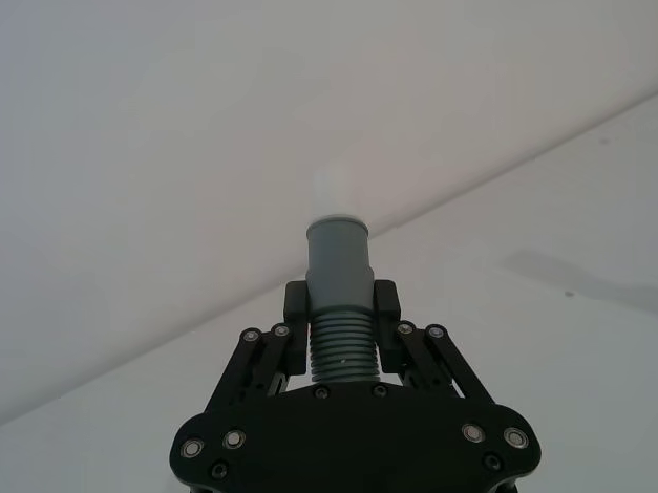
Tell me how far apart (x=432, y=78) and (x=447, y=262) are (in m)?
0.163

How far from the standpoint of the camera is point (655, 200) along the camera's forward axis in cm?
40.4

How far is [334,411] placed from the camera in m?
0.098

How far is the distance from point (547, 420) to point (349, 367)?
0.527ft

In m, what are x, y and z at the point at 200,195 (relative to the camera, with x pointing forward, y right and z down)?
(0.293, -0.091, -0.036)

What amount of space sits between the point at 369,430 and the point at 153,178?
232 mm

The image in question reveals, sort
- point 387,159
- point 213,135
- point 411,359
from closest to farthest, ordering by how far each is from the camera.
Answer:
point 411,359 < point 213,135 < point 387,159

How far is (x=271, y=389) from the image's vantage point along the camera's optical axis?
120 mm

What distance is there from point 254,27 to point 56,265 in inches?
7.79

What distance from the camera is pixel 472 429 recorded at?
0.096m

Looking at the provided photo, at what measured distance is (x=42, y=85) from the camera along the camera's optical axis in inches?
8.56

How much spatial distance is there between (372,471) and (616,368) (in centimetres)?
24.4

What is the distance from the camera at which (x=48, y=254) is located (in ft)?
0.838

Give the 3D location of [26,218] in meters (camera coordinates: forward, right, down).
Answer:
(0.240, -0.178, -0.016)

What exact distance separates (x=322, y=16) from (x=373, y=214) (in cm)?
18.4

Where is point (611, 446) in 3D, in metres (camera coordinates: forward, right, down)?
(0.215, 0.149, 0.106)

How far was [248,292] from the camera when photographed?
0.362m

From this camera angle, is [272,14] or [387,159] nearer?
[272,14]

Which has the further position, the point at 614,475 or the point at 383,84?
the point at 383,84

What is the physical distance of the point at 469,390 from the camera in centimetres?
11.4

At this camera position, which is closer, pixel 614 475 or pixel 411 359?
pixel 411 359

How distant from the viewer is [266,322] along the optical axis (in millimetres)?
328

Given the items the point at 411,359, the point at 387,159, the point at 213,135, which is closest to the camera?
the point at 411,359
